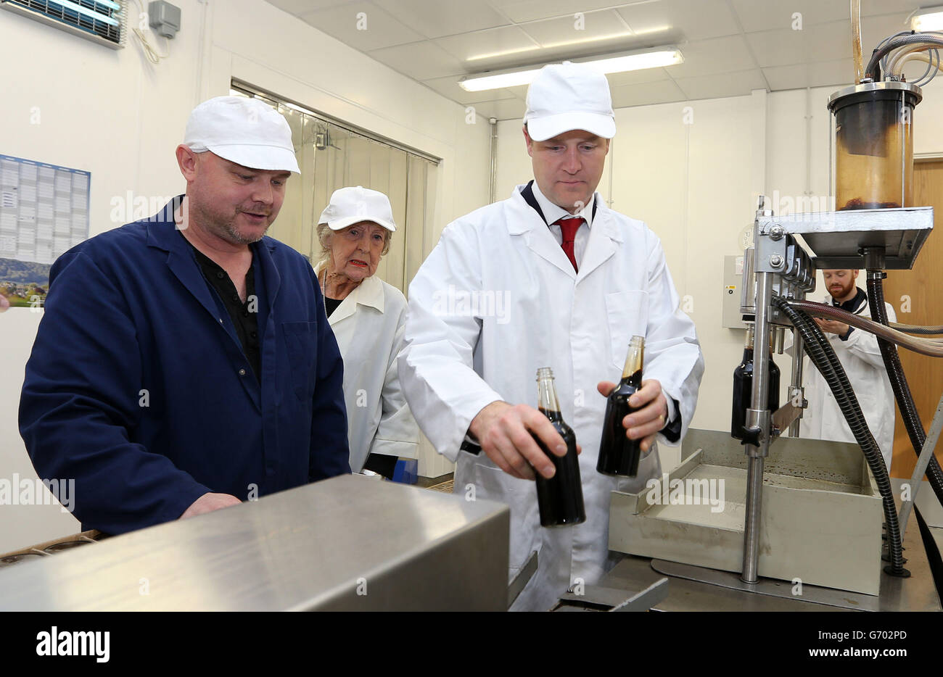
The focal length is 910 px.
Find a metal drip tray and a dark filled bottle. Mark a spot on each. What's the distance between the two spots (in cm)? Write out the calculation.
Metal drip tray: pixel (792, 513), depth ≈ 133.8 cm
Dark filled bottle: pixel (568, 467), depth ≈ 123.3 cm
Difference across the image ≈ 35.2 cm
Depth difference = 133.8 − 123.3 = 10.5 cm
Straight-line distance = √(difference across the image² + depth difference²) = √(35.2² + 10.5²) = 36.7 cm
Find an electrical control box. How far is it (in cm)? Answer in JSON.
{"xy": [732, 292], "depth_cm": 486.1}
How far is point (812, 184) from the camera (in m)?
4.76
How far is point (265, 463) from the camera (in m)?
1.66
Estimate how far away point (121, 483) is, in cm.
137.9
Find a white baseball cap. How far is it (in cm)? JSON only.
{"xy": [242, 133], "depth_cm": 169.2}
